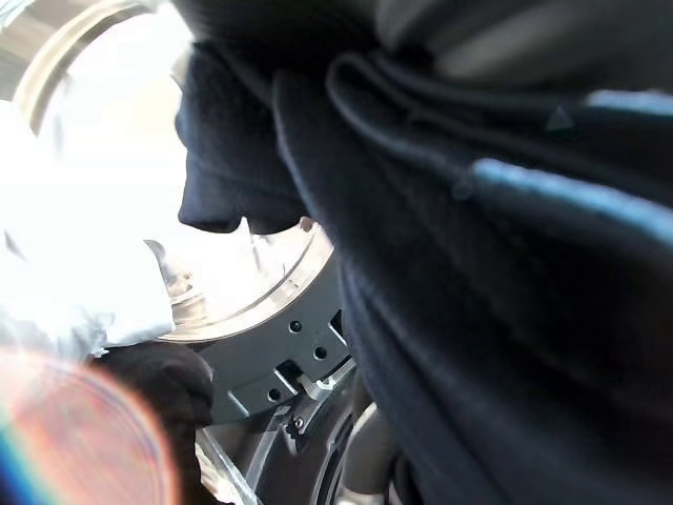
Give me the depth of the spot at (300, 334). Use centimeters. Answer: 27.1 centimeters.
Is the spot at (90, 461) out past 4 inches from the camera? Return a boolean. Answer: True
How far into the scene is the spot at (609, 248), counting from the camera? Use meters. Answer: 0.057 meters.
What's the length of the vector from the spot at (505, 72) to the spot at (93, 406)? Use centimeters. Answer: 17.2 centimeters.
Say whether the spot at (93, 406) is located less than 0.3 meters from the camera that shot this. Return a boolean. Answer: True
